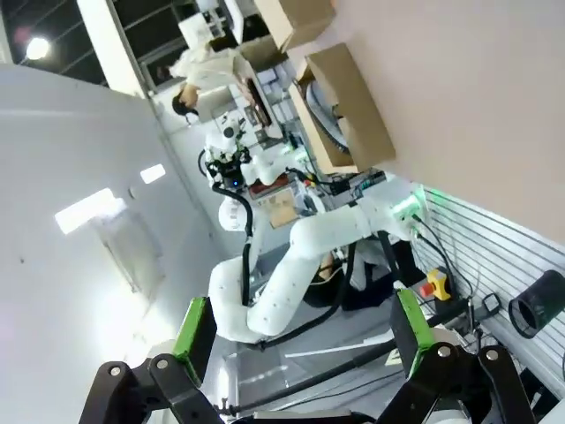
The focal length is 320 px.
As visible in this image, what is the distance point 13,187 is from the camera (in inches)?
63.11

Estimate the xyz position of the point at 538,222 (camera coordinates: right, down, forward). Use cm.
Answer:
(27.6, 0.4, 27.0)

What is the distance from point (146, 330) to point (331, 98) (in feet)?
8.68

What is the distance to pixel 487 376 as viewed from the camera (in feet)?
0.25

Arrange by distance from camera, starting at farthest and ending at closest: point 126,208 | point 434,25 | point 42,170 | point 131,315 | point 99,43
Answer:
point 99,43 > point 126,208 > point 131,315 > point 42,170 > point 434,25

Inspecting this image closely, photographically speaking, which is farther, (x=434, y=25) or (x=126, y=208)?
(x=126, y=208)

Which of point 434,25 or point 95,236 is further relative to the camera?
point 95,236

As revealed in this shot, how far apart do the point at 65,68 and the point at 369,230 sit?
5.94 metres

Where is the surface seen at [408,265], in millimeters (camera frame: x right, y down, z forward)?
(999, 374, 2412)

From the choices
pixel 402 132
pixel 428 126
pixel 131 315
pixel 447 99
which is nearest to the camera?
pixel 447 99

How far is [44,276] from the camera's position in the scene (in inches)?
64.22

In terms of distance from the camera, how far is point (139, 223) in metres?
3.37

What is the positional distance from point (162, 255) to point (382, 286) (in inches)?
98.65

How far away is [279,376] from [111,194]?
2.79m

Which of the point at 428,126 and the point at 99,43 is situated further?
the point at 99,43

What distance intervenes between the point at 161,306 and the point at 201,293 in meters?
1.29

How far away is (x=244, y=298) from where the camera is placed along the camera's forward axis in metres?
1.00

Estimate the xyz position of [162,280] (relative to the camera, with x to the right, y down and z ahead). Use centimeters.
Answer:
(-131.6, 67.8, 330.5)

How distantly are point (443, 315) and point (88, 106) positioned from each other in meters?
4.00

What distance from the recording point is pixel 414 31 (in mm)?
331

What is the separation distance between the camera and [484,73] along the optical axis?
25.8cm

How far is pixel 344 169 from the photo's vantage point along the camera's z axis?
0.69m

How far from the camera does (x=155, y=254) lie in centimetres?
341.7
